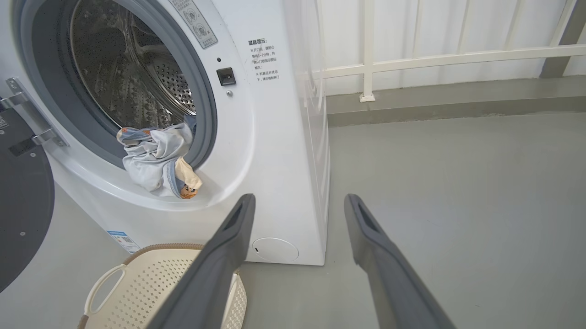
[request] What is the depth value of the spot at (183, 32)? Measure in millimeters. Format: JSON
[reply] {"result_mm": 266}
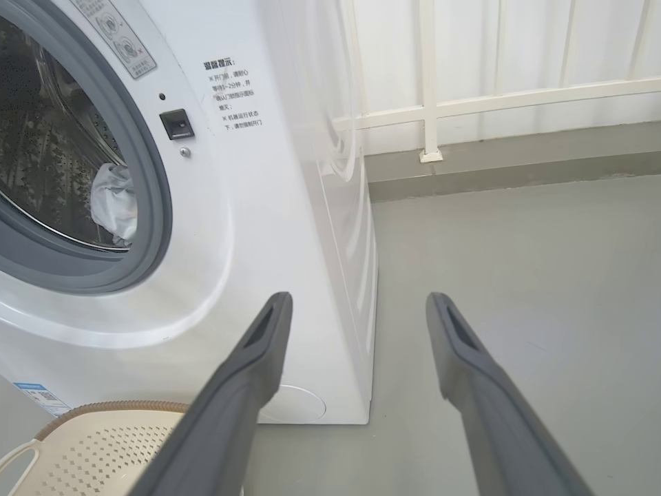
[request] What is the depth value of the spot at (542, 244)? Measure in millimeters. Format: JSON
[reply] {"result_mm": 705}
